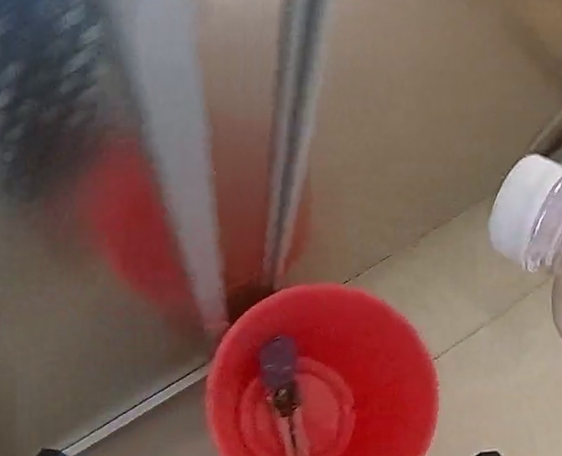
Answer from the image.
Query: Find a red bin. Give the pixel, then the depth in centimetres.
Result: (323,400), 57.1 centimeters
